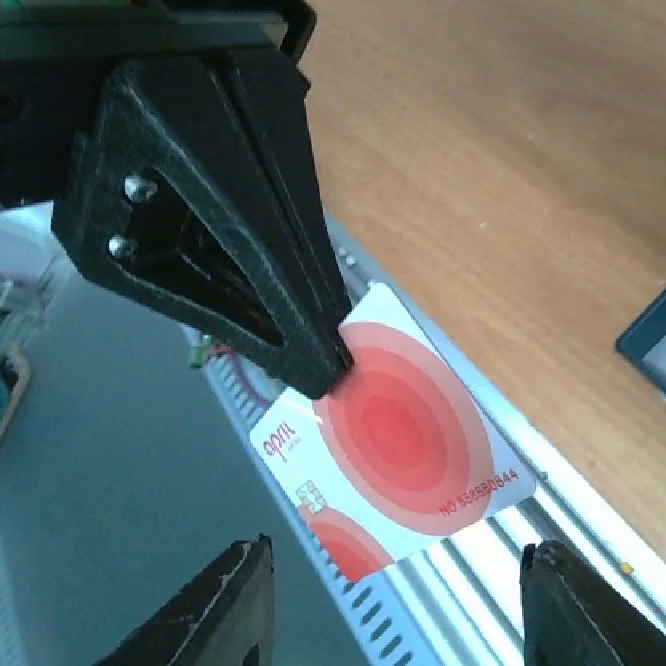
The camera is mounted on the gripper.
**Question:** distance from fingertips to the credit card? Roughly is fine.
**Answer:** 5 cm

